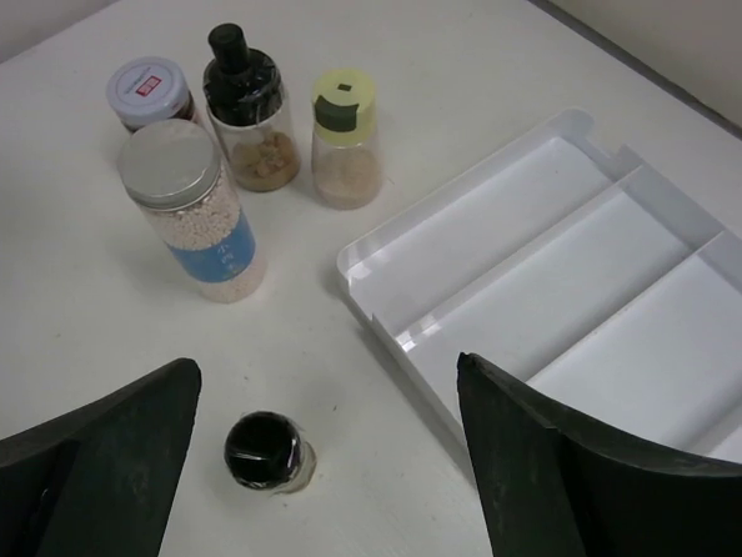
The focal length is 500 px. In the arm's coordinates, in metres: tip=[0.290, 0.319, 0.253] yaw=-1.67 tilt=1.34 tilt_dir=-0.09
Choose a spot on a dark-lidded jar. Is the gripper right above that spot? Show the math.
Dark-lidded jar: at (244, 88)
Spot straight below the gripper: (349, 471)
Error right in the image ~ -0.071 m
Error up in the image ~ 0.246 m
Image right, in the arm's axes = (cos(yaw), sin(yaw)) = (cos(-1.67), sin(-1.67)) = (-0.099, -0.995)
Image up, in the arm's axes = (-sin(yaw), cos(yaw)) = (0.995, -0.099)
Move = error right * image right + error up * image up = -0.071 * (-0.099, -0.995) + 0.246 * (0.995, -0.099) = (0.252, 0.046) m
New position = tip + move = (0.290, 0.319) + (0.252, 0.046) = (0.542, 0.365) m
Length of the move = sqrt(0.252**2 + 0.046**2) = 0.256 m
Lined up (within 0.02 m)? 0.256 >= 0.02, so no
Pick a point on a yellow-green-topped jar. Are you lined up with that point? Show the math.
Yellow-green-topped jar: at (346, 159)
Spot straight below the gripper: (349, 471)
Error right in the image ~ 0.001 m
Error up in the image ~ 0.220 m
Image right, in the arm's axes = (cos(yaw), sin(yaw)) = (cos(-1.67), sin(-1.67)) = (-0.099, -0.995)
Image up, in the arm's axes = (-sin(yaw), cos(yaw)) = (0.995, -0.099)
Move = error right * image right + error up * image up = 0.001 * (-0.099, -0.995) + 0.220 * (0.995, -0.099) = (0.219, -0.023) m
New position = tip + move = (0.290, 0.319) + (0.219, -0.023) = (0.509, 0.296) m
Length of the move = sqrt(0.219**2 + (-0.023)**2) = 0.220 m
Lined up (within 0.02 m)? 0.220 >= 0.02, so no
